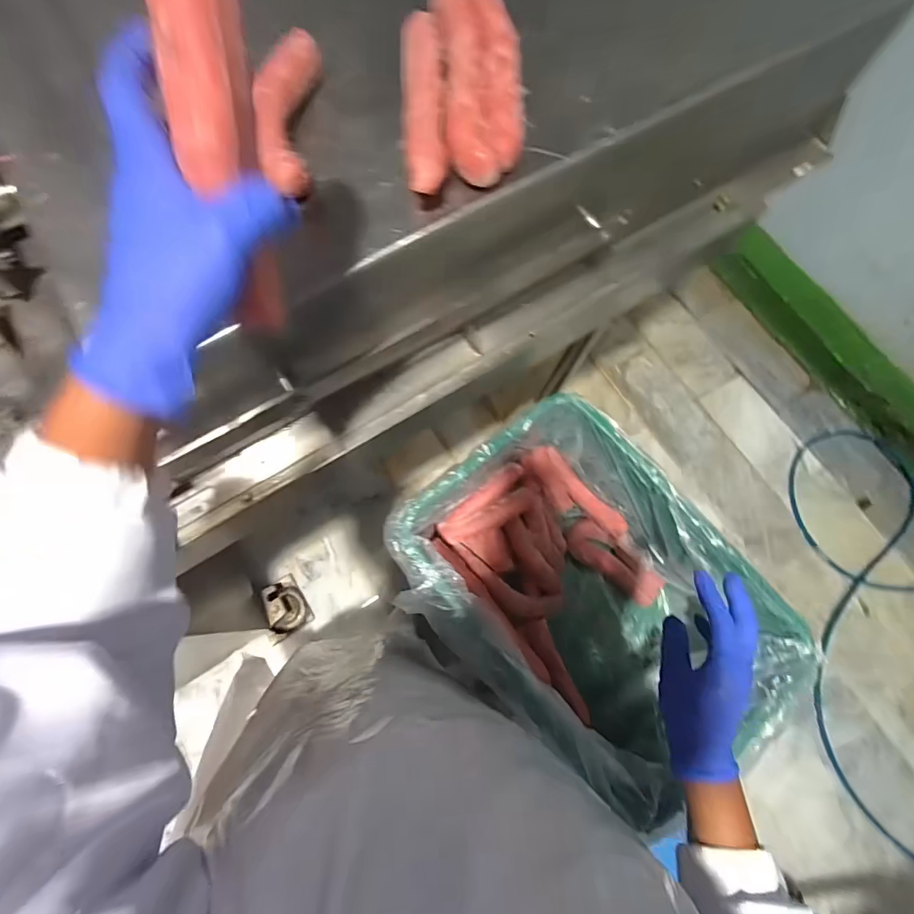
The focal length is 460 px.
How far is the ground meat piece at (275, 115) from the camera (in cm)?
41.0
